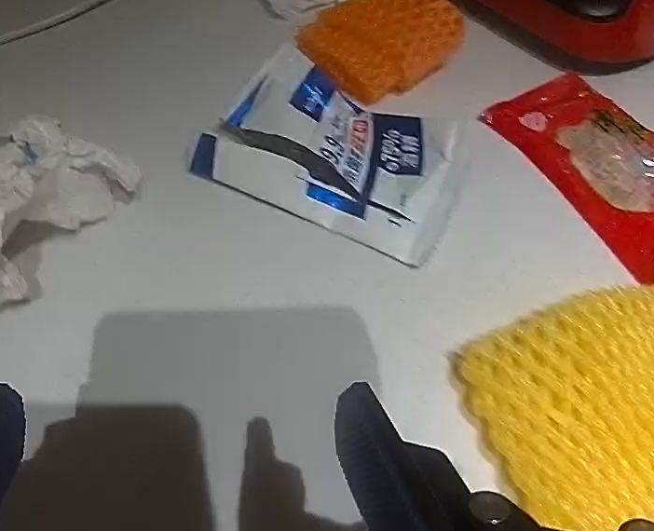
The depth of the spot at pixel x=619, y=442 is 17.0 cm.
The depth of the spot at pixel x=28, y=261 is 20.7 cm.
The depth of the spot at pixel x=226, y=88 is 28.1 cm.
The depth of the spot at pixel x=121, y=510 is 15.6 cm.
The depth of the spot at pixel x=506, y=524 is 8.0 cm.
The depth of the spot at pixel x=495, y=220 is 24.0 cm.
